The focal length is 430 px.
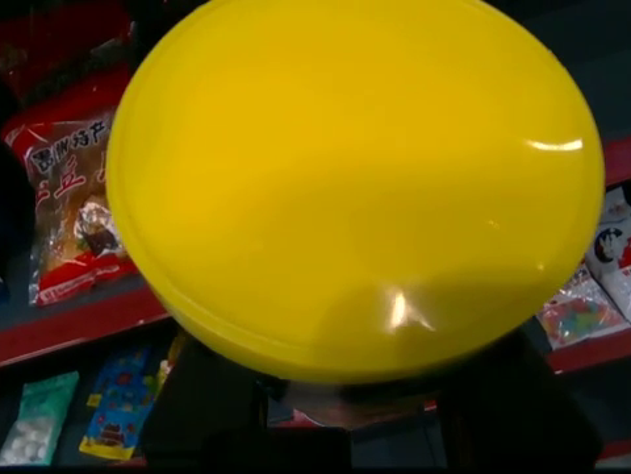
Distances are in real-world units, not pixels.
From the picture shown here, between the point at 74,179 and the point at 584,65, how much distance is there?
606mm

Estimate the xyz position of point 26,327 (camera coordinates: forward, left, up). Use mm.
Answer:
(486, 333, -104)

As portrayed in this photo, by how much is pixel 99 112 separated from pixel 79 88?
5.5 cm

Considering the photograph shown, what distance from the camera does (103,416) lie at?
857 millimetres

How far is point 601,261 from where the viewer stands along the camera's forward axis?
0.731m

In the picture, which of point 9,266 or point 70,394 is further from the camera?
point 70,394

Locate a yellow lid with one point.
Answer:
(351, 184)

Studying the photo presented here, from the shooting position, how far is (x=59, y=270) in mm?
488

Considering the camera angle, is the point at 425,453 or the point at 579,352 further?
the point at 425,453

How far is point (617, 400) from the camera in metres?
0.969

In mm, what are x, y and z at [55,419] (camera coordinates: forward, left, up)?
(866, 535, -375)

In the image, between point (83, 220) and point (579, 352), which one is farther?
point (579, 352)

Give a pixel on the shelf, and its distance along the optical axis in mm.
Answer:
(8,342), 491 mm

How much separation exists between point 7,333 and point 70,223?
148 mm

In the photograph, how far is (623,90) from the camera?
1.484ft

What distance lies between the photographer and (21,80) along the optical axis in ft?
1.872

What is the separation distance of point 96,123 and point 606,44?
619 mm

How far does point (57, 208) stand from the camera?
49.9 centimetres

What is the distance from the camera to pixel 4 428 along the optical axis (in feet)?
2.943
